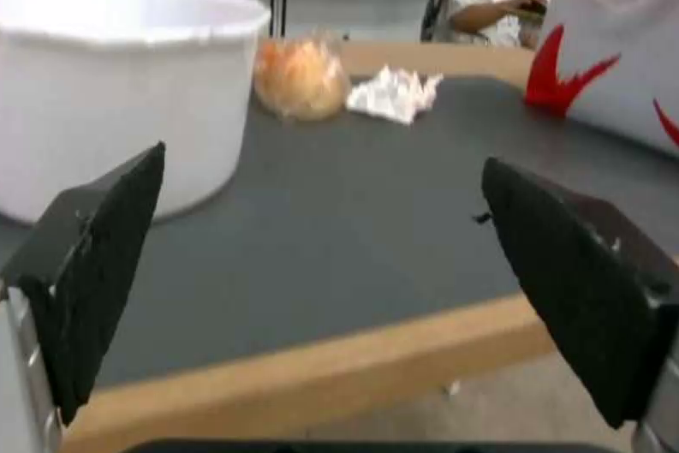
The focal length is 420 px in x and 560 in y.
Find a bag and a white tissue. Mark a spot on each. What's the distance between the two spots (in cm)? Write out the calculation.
Bag: pixel (616, 64), depth ≈ 44.7 cm
White tissue: pixel (394, 97), depth ≈ 46.9 cm
Difference across the image ≈ 23.9 cm
Depth difference = 46.9 - 44.7 = 2.2 cm
Distance = √(difference across the image² + depth difference²) = √(23.9² + 2.2²) = 24.0 cm
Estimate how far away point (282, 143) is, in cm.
37.4
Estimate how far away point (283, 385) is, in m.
0.18
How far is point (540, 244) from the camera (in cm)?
9.9
